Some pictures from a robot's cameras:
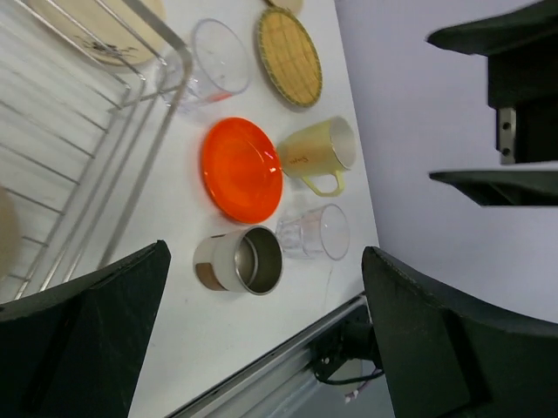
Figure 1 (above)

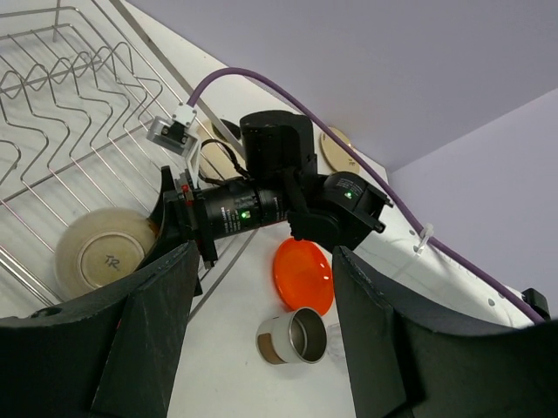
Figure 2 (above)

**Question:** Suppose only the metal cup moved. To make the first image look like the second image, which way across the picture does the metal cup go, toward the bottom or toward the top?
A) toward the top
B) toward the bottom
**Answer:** B

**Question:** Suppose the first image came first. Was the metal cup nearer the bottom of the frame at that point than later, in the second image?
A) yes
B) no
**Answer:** B

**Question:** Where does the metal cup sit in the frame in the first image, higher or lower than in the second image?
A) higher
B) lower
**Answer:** A

